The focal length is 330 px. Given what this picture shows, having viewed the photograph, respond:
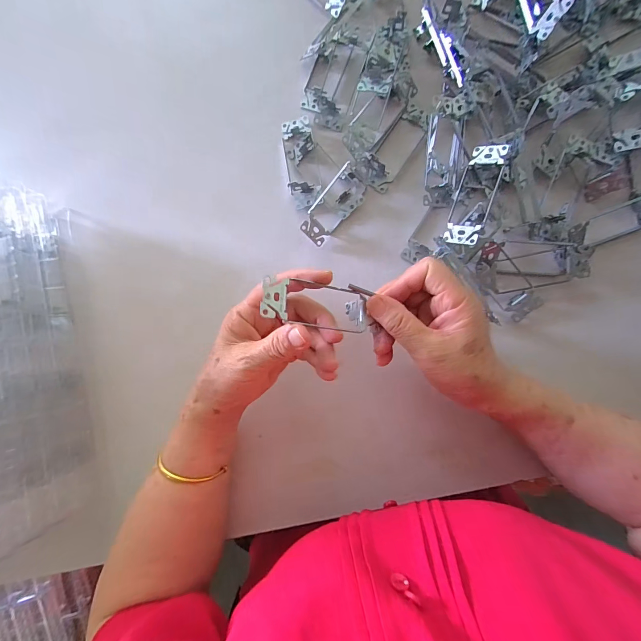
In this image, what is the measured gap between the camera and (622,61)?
344 mm

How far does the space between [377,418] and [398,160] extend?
0.29m

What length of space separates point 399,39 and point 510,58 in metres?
0.12

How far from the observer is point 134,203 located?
1.284 feet

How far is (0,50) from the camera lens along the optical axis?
417 mm

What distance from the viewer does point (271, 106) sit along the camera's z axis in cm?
38.3

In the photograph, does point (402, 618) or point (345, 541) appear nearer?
point (402, 618)

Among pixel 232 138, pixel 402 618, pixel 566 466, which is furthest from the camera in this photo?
pixel 232 138

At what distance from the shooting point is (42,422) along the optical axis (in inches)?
12.35

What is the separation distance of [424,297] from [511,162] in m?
0.19

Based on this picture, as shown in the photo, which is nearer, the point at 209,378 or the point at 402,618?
the point at 402,618

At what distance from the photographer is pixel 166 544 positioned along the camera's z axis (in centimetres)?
29.3

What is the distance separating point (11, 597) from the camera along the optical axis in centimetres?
58.1

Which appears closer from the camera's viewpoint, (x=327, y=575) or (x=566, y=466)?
(x=327, y=575)

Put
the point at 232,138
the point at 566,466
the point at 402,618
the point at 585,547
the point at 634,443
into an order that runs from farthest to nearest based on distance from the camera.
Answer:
the point at 232,138 → the point at 566,466 → the point at 634,443 → the point at 585,547 → the point at 402,618

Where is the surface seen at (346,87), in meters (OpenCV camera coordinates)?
(0.030, -0.269, 0.376)

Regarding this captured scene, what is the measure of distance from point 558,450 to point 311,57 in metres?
0.48

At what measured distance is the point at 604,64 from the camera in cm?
35.0

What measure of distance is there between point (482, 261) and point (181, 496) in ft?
1.24

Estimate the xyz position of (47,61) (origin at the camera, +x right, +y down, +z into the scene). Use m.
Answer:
(-0.347, -0.329, 0.414)

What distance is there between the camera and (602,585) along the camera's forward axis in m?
0.20

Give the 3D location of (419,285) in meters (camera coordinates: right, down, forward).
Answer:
(0.082, -0.030, 0.271)

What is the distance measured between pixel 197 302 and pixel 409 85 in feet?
1.11
